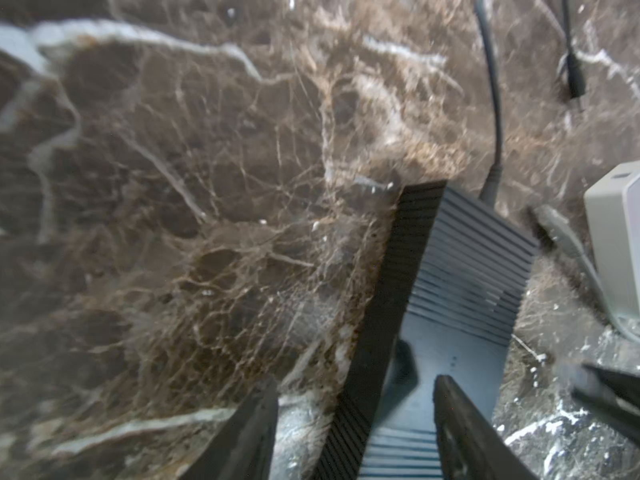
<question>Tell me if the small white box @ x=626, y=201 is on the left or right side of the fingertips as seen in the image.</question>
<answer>Right</answer>
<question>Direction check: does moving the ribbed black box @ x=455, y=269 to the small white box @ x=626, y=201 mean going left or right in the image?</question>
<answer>Right</answer>
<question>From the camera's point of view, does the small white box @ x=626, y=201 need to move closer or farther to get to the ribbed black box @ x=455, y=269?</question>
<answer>Closer</answer>
